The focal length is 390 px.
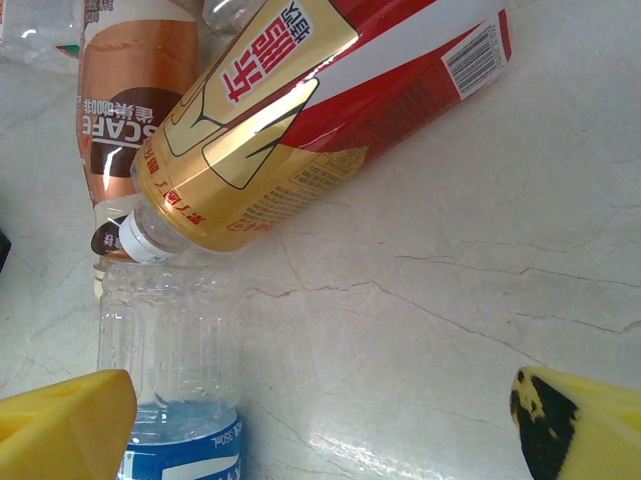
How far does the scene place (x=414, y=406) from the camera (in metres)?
0.16

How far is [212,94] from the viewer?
141 millimetres

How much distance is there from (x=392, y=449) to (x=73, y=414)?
13.1cm

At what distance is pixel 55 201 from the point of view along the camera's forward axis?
312 mm

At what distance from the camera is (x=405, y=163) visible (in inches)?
6.74

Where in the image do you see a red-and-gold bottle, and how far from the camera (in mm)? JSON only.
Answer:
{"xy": [291, 111], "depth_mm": 128}

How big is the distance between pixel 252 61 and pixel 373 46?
42 mm

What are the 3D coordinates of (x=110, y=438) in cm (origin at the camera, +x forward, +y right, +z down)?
(8.4, -4.4, 4.3)

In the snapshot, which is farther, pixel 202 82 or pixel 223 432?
pixel 223 432

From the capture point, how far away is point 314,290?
0.19m

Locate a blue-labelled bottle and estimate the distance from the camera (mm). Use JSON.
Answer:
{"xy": [175, 380], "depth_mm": 167}

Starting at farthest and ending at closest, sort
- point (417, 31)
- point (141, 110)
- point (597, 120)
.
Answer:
point (141, 110)
point (597, 120)
point (417, 31)

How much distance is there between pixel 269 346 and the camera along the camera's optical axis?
198 mm

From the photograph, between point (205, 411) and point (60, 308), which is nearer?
point (205, 411)

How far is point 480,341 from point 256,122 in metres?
0.12

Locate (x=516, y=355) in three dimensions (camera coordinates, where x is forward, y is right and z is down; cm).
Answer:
(14.4, 7.4, 4.2)

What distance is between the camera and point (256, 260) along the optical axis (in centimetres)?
20.7

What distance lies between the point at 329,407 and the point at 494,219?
109 mm

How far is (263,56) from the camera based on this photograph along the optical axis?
0.13m
